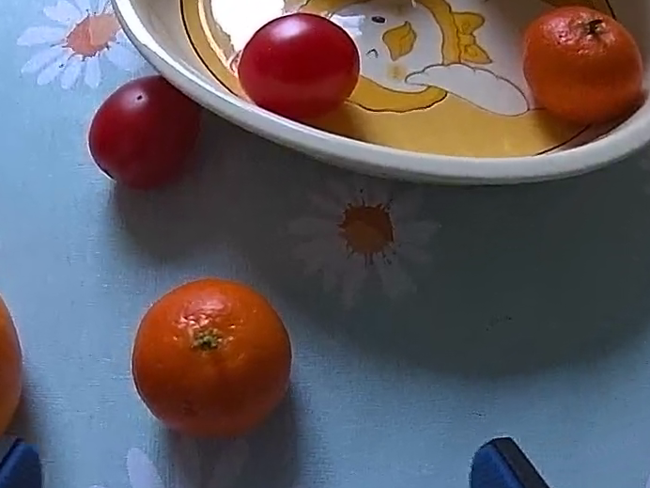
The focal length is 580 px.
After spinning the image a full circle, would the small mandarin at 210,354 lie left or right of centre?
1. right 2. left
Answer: 2. left
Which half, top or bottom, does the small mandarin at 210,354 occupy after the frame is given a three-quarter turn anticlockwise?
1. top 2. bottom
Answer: 1. top
